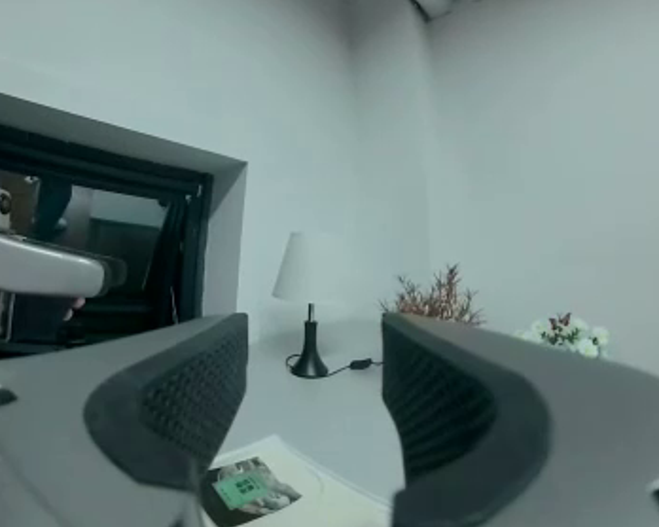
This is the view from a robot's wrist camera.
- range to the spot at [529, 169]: 0.986m.
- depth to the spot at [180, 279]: 1.125m.
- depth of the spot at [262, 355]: 0.850m.
